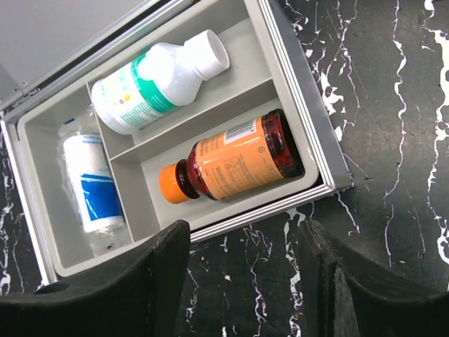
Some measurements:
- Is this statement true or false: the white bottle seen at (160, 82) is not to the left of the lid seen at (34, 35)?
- true
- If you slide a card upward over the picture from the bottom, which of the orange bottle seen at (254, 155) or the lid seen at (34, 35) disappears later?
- the lid
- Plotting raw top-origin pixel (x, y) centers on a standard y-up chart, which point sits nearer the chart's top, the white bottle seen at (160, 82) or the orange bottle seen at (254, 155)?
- the orange bottle
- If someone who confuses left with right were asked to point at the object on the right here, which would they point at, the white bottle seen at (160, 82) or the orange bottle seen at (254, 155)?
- the white bottle
